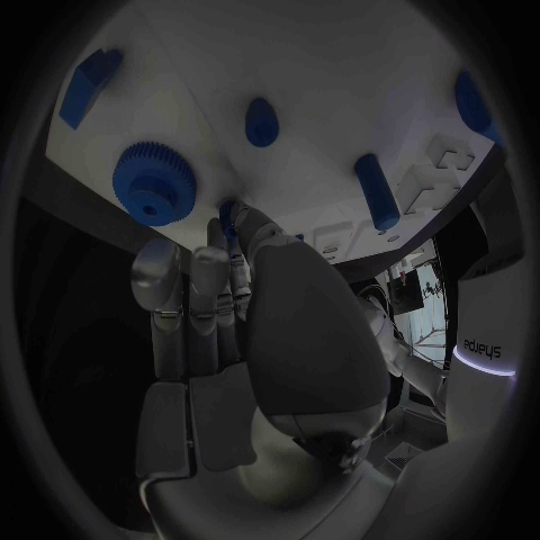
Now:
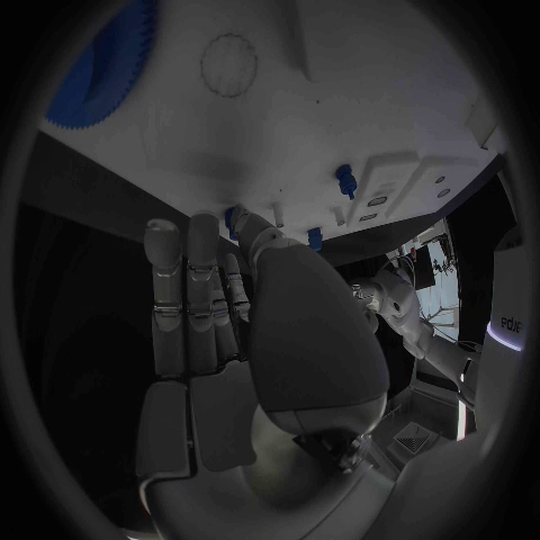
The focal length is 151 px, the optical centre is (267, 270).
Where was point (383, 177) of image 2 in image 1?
[326, 239]
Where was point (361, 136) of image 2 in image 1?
[304, 222]
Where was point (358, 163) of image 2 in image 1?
[307, 233]
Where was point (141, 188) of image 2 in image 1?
[175, 243]
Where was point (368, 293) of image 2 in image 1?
hidden
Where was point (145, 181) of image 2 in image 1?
[179, 241]
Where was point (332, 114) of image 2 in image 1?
[282, 217]
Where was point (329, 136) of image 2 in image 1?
[283, 225]
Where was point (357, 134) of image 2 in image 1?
[301, 222]
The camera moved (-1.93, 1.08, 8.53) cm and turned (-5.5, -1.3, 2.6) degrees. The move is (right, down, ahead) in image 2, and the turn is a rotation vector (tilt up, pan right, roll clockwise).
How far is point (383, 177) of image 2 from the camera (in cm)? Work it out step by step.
Match in image 1: (326, 239)
Lens distortion: too large to triangulate
Depth ≈ 9.9 cm
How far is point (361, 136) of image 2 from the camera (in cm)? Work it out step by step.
Match in image 1: (304, 222)
Lens distortion: too large to triangulate
Depth ≈ 7.4 cm
